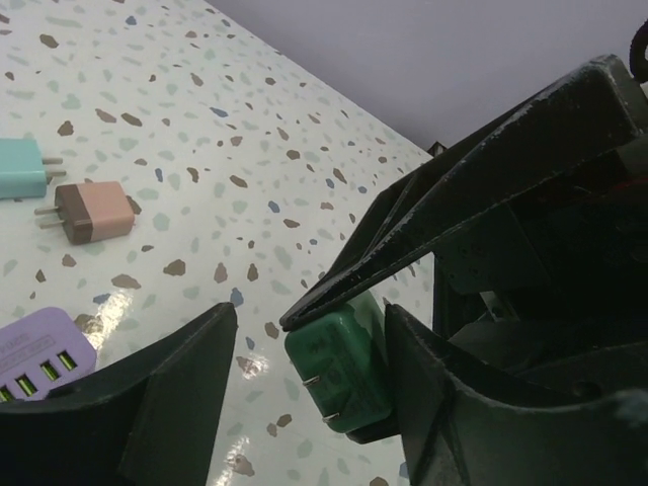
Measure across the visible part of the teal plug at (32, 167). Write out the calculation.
True span ≈ 4.4 cm
Edges: (32, 139), (32, 197)
Span in the image = 197 − 139 = 58 px
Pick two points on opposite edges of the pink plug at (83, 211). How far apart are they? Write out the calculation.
True span ≈ 4.6 cm
Edges: (81, 183), (87, 242)
Span in the image = √((87 − 81)² + (242 − 183)²) = 59 px
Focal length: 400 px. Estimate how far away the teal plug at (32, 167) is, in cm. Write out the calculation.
Depth = focal length × true span ÷ span in the image = 400 × 4.4 ÷ 58 = 30.3 cm
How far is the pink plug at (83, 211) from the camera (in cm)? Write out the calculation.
Depth = focal length × true span ÷ span in the image = 400 × 4.6 ÷ 59 = 31.2 cm
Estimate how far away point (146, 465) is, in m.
0.073
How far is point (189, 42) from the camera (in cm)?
50.2
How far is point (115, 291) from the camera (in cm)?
29.7
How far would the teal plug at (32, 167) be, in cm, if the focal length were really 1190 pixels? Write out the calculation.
Depth = focal length × true span ÷ span in the image = 1190 × 4.4 ÷ 58 = 90.3 cm
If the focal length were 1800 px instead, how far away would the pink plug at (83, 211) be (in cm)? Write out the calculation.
Depth = focal length × true span ÷ span in the image = 1800 × 4.6 ÷ 59 = 140.3 cm
